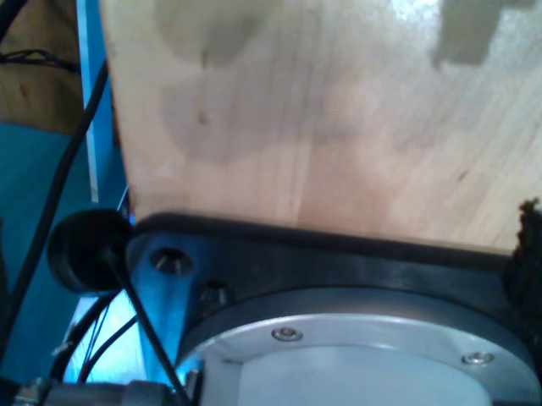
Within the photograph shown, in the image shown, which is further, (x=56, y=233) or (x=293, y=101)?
(x=56, y=233)

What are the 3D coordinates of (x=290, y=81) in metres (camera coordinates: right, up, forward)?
(0.004, 0.026, 0.106)

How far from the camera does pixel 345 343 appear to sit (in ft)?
0.466

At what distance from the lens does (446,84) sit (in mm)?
103

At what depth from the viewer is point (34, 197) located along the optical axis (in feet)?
4.362

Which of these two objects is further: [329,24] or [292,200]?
[292,200]

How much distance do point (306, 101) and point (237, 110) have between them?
0.015 meters

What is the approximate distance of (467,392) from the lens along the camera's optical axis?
0.474 feet

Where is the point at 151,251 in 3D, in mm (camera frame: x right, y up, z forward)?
(-32, -12, 140)

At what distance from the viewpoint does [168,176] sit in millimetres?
128

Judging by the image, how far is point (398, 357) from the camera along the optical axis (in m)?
0.141

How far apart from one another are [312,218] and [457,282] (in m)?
0.043

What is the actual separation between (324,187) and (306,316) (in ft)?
0.116

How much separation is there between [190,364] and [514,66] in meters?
0.119

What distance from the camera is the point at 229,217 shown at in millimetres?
137

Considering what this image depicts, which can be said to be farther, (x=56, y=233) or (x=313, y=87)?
(x=56, y=233)

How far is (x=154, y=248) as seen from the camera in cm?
13.9

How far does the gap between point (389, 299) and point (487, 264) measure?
0.093 ft

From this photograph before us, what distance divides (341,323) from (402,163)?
4.7 centimetres

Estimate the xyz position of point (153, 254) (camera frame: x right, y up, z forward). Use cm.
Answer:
(-3.1, -1.3, 14.1)

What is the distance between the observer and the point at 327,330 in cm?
14.0
